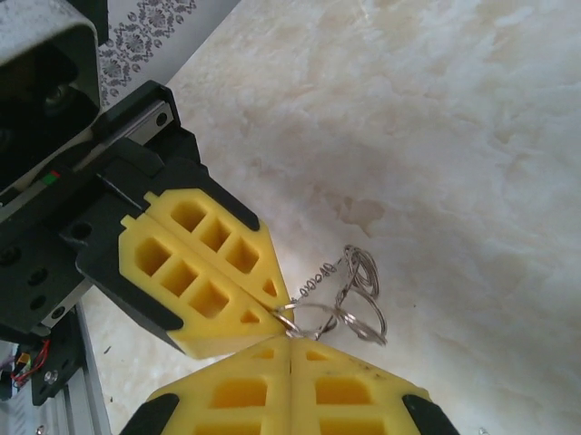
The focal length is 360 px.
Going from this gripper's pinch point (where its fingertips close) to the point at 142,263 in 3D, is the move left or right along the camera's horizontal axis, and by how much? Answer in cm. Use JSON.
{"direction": "left", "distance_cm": 4.8}

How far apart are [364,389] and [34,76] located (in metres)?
0.097

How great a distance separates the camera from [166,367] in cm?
30.5

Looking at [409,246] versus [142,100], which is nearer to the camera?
[142,100]

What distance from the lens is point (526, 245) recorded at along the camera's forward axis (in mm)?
203

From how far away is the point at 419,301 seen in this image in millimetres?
220

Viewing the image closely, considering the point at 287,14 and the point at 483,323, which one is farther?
the point at 287,14

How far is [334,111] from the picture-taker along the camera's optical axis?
0.352 meters

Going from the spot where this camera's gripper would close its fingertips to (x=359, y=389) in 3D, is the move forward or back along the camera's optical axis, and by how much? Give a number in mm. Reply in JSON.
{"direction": "back", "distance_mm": 23}

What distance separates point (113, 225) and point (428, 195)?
0.208 metres

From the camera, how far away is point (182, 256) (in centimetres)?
11.7

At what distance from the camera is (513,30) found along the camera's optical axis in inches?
11.12

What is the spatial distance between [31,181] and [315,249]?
0.198 m

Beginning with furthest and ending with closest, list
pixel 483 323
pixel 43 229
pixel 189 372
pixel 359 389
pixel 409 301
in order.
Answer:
pixel 189 372
pixel 409 301
pixel 483 323
pixel 43 229
pixel 359 389

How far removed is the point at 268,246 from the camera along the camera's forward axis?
129 mm

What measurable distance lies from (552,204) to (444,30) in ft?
0.668

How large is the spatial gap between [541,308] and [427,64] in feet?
0.741

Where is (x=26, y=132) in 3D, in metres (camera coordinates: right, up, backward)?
(-0.070, 0.024, -0.094)

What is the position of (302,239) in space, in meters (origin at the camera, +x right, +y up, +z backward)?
(0.010, -0.015, -0.294)

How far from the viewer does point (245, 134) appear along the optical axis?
0.417 metres

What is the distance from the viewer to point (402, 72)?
32.7 centimetres

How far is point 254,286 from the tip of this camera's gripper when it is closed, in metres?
0.034

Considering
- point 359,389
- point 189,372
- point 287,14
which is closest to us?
point 359,389

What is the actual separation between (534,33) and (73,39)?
1.051 feet

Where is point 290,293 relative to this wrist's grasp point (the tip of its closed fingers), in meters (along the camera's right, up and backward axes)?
(-0.001, -0.020, -0.181)

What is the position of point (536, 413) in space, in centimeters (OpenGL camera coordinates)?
(11.6, -9.1, -16.7)

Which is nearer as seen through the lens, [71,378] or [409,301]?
[409,301]
